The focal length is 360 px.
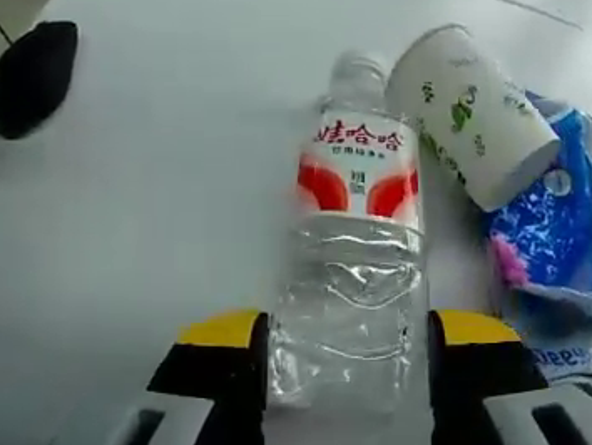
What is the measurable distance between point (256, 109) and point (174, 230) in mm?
87

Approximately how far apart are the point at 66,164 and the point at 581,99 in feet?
1.463

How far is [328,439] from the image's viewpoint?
0.424 ft

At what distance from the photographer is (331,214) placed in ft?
0.380

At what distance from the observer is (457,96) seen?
150 mm

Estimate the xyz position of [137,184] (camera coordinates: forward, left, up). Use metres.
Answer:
(0.170, 0.082, 0.016)

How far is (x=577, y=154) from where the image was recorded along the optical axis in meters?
0.159

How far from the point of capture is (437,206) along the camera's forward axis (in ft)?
0.602

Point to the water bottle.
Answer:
[348,265]

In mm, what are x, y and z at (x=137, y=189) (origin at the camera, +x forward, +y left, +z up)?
(169, 82, 14)

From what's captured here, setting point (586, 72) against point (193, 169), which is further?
point (586, 72)

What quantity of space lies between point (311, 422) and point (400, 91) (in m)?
0.161

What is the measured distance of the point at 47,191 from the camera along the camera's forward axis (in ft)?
0.526

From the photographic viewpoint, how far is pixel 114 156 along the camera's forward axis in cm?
17.5

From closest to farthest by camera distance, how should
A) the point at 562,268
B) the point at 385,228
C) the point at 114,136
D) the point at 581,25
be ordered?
the point at 385,228 → the point at 562,268 → the point at 114,136 → the point at 581,25

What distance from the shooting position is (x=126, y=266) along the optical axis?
152 mm
